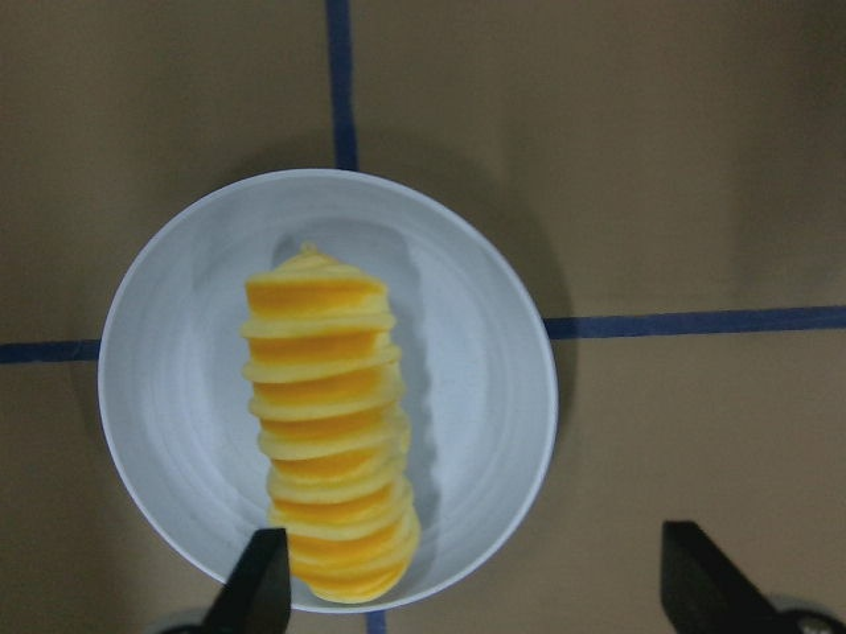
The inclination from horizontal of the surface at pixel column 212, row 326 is 8 deg.
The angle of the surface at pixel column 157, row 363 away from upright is 48 deg.
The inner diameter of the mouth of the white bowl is 19.2 centimetres.
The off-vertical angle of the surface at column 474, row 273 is 43 deg.
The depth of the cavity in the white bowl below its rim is 2.8 centimetres.
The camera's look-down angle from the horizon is 77 deg.
